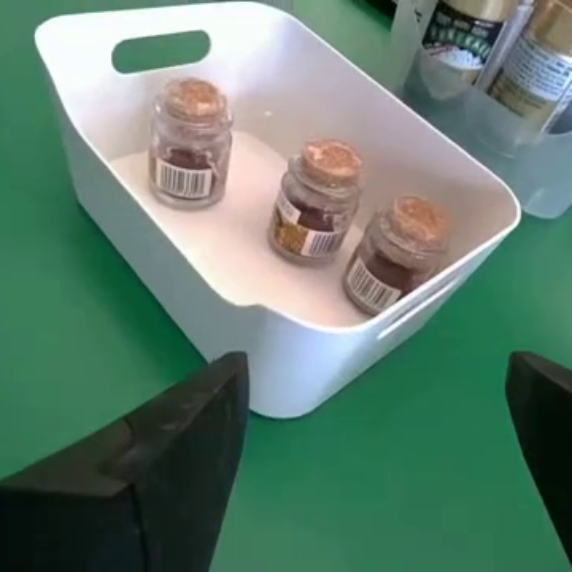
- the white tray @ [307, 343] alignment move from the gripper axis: 2cm left / 2cm down
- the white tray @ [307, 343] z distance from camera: 17cm
